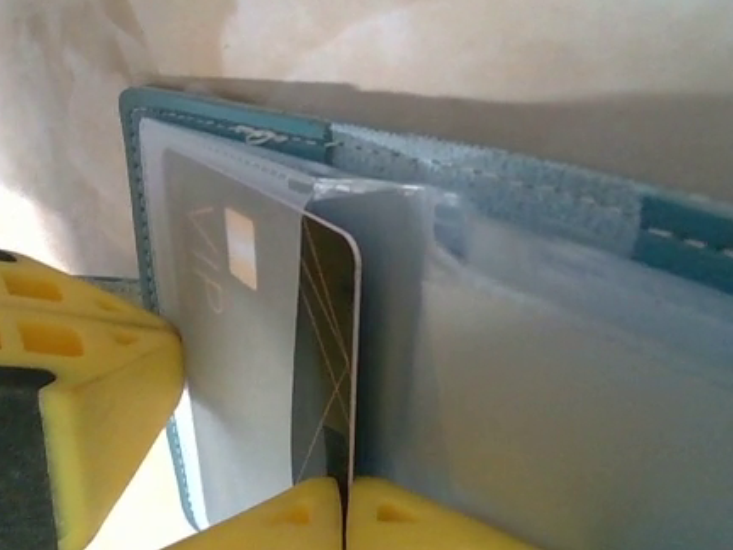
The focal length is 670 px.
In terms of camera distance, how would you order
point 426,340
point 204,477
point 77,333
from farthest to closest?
point 204,477, point 77,333, point 426,340

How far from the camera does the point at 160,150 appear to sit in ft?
0.37

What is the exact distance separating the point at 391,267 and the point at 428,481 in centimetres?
2.9

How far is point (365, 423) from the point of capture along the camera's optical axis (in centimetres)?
9.4

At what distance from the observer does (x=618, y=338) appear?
0.07 meters

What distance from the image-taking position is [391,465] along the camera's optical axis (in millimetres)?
93

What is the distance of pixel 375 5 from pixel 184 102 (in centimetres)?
4.2

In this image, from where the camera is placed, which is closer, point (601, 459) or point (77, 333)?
point (601, 459)

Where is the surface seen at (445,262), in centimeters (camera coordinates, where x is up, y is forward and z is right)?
(0.1, 7.8, 0.9)

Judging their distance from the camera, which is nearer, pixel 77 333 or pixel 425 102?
pixel 425 102

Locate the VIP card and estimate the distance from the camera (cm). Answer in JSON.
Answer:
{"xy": [216, 292], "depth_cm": 11.1}

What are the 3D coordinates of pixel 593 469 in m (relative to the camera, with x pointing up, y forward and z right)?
(-0.020, 0.071, 0.024)

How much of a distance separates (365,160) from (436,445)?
0.04 metres

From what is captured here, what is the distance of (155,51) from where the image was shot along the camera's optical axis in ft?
0.38

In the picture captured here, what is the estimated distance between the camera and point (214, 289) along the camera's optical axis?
11.1cm

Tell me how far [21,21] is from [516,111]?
127mm

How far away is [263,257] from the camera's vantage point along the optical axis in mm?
96

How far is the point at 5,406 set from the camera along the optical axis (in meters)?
0.09
